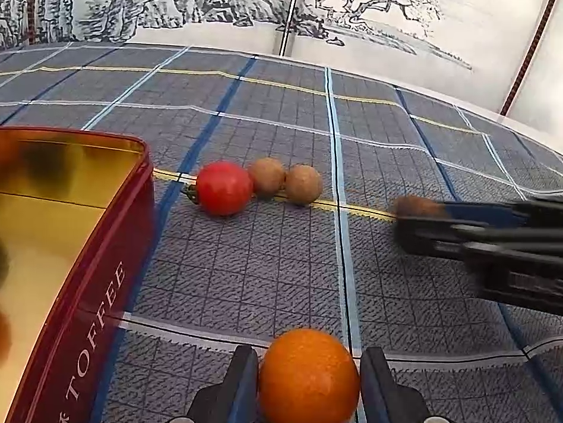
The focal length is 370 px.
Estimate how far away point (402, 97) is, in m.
0.454
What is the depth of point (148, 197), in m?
0.156
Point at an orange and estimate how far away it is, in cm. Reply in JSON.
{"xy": [309, 383], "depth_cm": 10.5}
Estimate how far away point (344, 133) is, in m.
0.322
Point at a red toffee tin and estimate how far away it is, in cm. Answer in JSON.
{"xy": [74, 346], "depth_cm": 9.7}
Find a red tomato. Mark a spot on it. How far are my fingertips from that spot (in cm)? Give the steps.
Where the fingertips would meet: at (309, 359), depth ≈ 13.1 cm
Red tomato: at (225, 188), depth ≈ 18.9 cm
Ahead = object depth - fingertip depth = 18.9 - 13.1 = 5.8 cm
Right of the fingertips ≈ -4.5 cm
Down from the fingertips ≈ -7.5 cm
Straight-line distance = √(ahead² + right² + down²) = √(5.8² + (-4.5)² + (-7.5)²) = 10.5 cm
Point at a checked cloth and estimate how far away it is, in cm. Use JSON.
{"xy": [431, 144], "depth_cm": 35.4}
